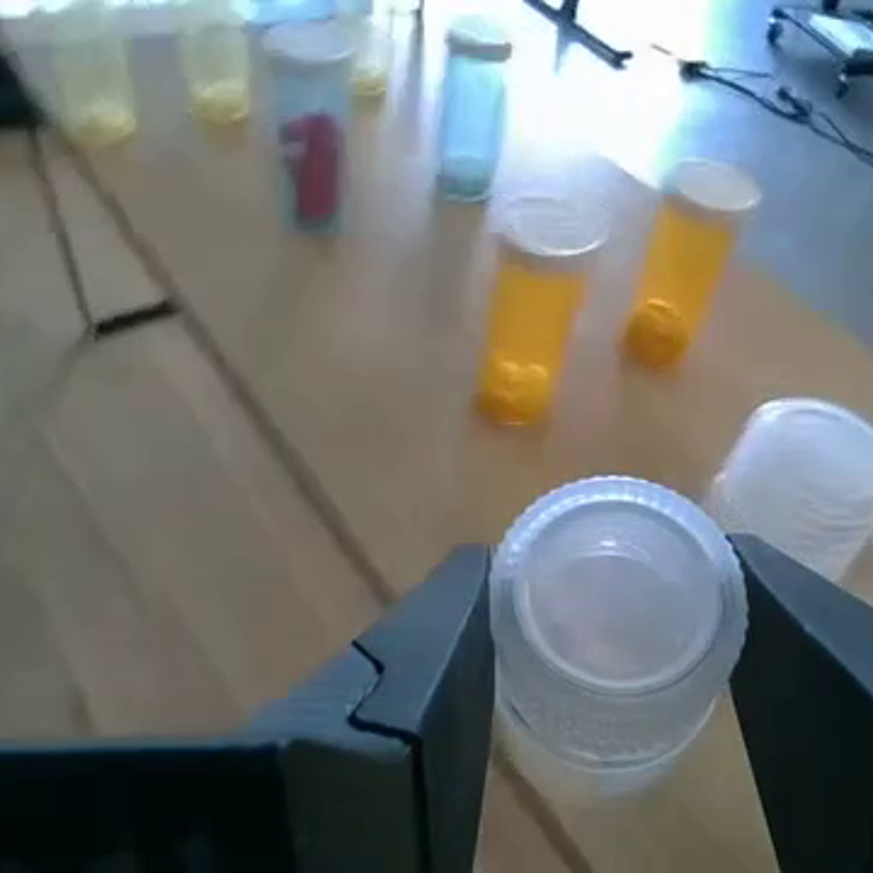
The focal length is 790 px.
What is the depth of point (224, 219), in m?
0.27
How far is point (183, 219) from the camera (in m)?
0.26
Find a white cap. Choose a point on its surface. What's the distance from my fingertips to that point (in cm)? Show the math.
Where the fingertips would meet: at (612, 573), depth: about 10.9 cm
White cap: at (476, 37), depth: about 25.8 cm
Forward = object depth - fingertip depth = 25.8 - 10.9 = 14.9 cm
Right of the fingertips: about -3.0 cm
Down from the fingertips: about -15.1 cm
Total distance = sqrt(forward^2 + right^2 + down^2) = sqrt(14.9^2 + (-3.0)^2 + (-15.1)^2) = 21.4 cm
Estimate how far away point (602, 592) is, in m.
0.09
